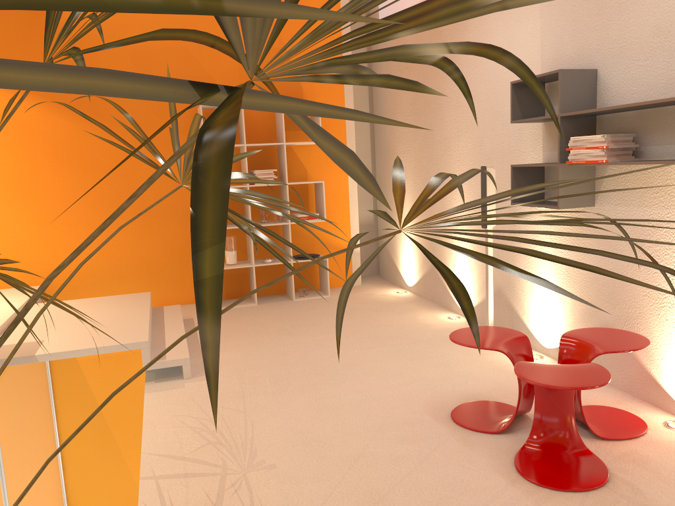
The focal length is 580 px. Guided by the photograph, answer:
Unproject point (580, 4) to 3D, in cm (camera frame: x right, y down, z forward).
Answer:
(143, -146, 343)

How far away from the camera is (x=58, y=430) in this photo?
19.4 ft

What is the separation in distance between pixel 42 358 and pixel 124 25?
347 centimetres

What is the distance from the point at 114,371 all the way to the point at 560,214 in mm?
4590

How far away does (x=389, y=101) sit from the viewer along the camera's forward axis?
631 centimetres

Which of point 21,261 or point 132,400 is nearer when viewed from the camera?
point 21,261

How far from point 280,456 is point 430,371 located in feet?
4.52

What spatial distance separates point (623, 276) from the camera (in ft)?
2.51

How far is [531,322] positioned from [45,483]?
4.46 meters

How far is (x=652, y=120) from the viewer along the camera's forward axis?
301cm

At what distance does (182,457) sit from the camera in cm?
285

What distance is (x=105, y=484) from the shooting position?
613 cm

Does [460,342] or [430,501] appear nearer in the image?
[430,501]

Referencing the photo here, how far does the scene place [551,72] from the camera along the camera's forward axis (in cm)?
335

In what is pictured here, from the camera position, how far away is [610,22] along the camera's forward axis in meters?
3.23

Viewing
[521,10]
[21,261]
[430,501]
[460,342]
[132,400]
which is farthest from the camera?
[132,400]

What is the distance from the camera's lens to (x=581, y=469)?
2.55 meters

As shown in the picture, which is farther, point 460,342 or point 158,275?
point 158,275

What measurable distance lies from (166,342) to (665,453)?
3.20 metres

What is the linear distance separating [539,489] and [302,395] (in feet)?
5.05

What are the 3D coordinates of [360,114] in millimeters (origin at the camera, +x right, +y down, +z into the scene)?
(20, -117, 497)

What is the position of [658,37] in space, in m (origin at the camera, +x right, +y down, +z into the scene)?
(1.61, -1.08, 2.93)

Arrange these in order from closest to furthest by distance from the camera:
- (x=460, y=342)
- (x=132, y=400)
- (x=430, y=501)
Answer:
(x=430, y=501) → (x=460, y=342) → (x=132, y=400)
